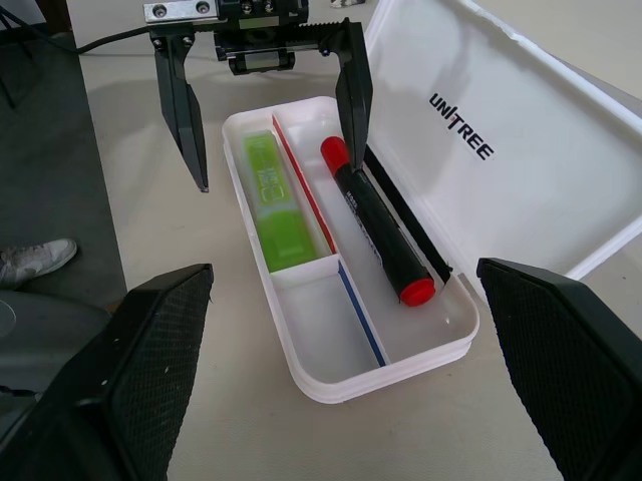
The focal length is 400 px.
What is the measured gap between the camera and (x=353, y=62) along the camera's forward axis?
7.82 inches

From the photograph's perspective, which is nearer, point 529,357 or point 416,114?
point 529,357

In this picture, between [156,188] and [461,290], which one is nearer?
[461,290]

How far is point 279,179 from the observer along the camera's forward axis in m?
0.238

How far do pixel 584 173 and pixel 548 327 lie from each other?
0.331 ft

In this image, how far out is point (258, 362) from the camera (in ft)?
0.619

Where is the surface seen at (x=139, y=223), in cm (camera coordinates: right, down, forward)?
(-10.8, -1.0, 24.5)

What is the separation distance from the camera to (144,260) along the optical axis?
227 millimetres

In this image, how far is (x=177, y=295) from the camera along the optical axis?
7.9 cm

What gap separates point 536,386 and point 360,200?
0.510ft

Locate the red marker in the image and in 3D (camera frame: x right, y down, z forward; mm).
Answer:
(375, 224), at (32, -8, 212)

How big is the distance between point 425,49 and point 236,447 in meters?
0.220

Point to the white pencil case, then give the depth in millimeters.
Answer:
(371, 386), 168 millimeters

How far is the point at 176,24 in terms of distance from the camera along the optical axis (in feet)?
0.591

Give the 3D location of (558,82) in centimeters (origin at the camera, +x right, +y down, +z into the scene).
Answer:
(9.4, -6.1, 15.2)

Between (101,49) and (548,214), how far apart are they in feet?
1.354

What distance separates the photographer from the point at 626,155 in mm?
133

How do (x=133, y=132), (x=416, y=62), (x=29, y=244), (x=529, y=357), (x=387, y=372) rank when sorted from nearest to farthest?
1. (x=529, y=357)
2. (x=387, y=372)
3. (x=416, y=62)
4. (x=133, y=132)
5. (x=29, y=244)

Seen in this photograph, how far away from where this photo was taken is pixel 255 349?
193 millimetres
